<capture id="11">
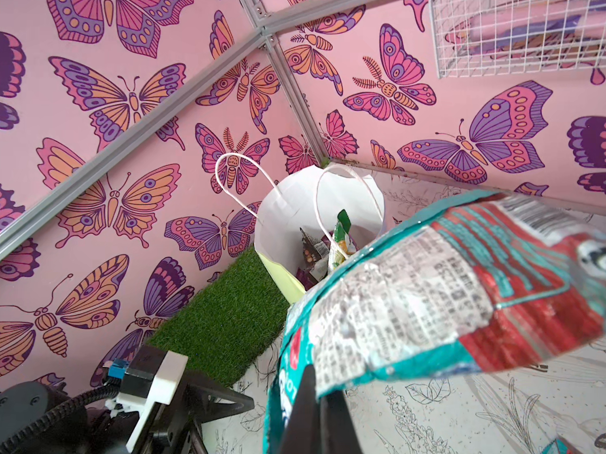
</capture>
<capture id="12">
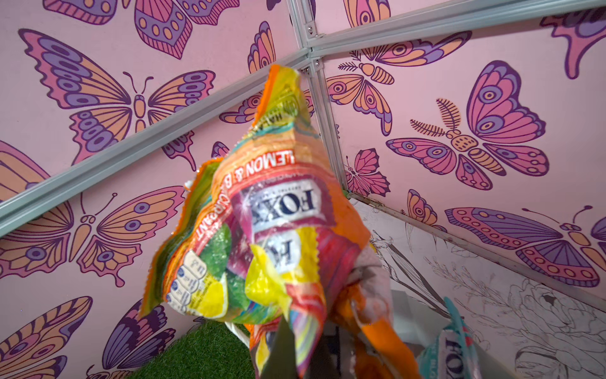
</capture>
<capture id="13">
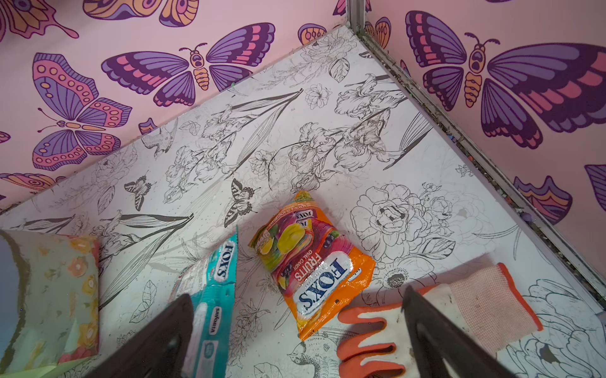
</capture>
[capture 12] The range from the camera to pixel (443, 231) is 0.504m.
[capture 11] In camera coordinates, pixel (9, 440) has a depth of 0.223m.
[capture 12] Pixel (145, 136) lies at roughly 0.331m from the camera.
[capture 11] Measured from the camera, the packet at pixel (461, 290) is 0.068m away.
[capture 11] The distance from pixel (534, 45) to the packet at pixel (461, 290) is 0.347m.
